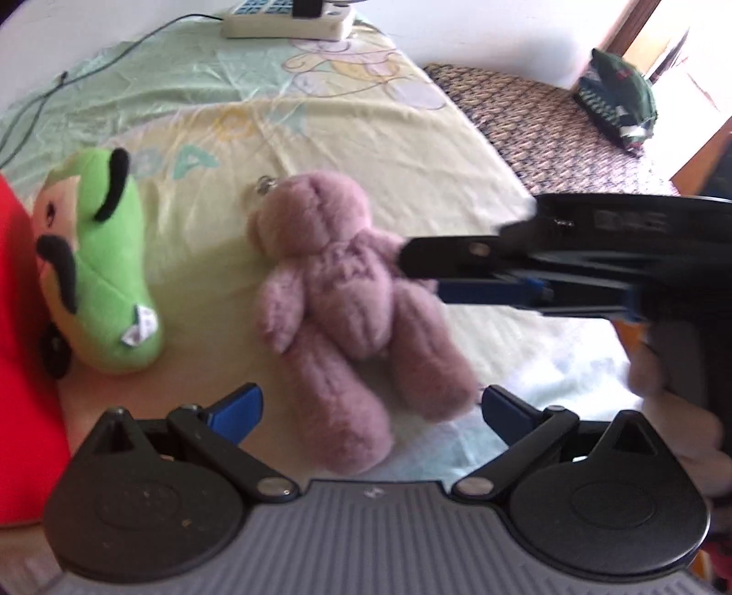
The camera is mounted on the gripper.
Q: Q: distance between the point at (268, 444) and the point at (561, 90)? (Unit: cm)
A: 106.5 cm
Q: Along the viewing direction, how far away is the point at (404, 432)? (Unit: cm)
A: 16.8 cm
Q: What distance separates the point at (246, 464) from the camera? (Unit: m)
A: 0.068 m
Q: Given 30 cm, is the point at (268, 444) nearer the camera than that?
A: Yes
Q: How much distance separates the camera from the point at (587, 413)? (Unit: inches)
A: 7.2 in
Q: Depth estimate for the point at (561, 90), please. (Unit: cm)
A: 72.8 cm
